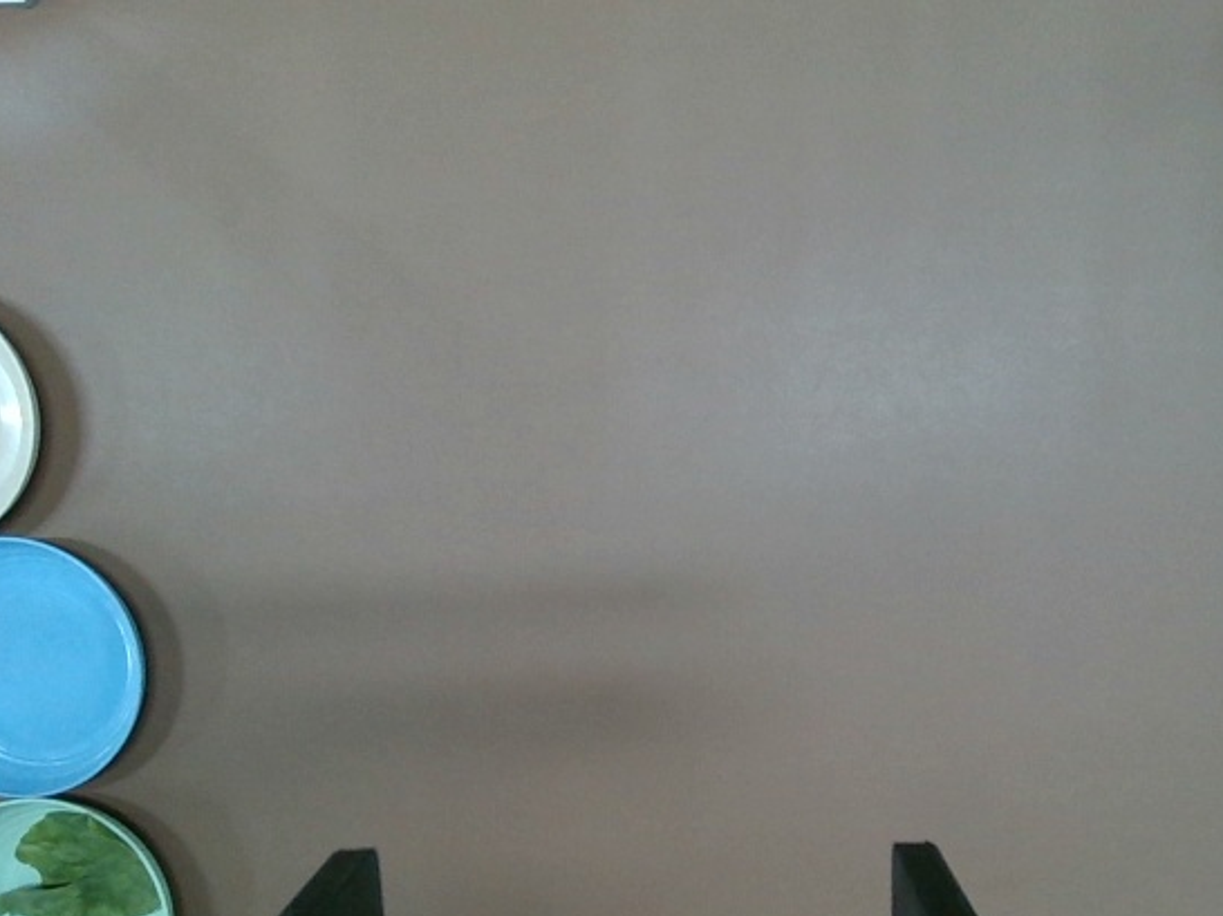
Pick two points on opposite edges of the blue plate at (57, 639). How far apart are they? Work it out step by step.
Actual size ≈ 18.5 cm
Edges: (60, 549), (60, 791)
Size in pixels = 791 − 549 = 242 px
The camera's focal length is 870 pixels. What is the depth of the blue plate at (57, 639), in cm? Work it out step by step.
Depth = focal length × actual size / size in pixels = 870 × 18.5 / 242 = 66.5 cm
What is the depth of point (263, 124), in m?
0.618
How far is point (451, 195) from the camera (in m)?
0.615
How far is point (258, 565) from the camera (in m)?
0.648
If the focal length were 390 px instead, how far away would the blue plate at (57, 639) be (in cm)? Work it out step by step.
Depth = focal length × actual size / size in pixels = 390 × 18.5 / 242 = 29.8 cm
